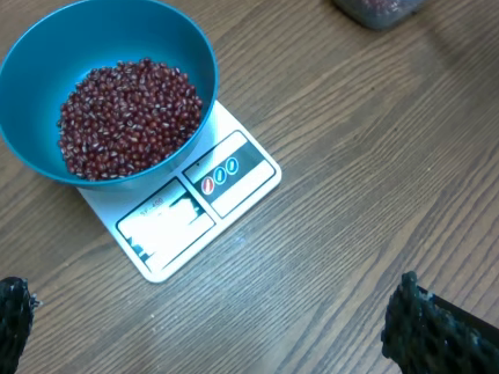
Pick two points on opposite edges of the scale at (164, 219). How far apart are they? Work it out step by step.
Actual size: about 15.0 cm
Opposite edges: (116, 239), (250, 136)
Size in pixels = sqrt((250 - 116)^2 + (239 - 136)^2) = 169 px
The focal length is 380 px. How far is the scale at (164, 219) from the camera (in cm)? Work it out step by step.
Depth = focal length * actual size / size in pixels = 380 * 15.0 / 169 = 33.7 cm
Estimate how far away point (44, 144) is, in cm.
30.9
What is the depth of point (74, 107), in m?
0.334
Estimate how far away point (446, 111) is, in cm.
38.2
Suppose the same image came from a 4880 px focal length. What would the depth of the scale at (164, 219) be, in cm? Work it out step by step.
Depth = focal length * actual size / size in pixels = 4880 * 15.0 / 169 = 433.1 cm
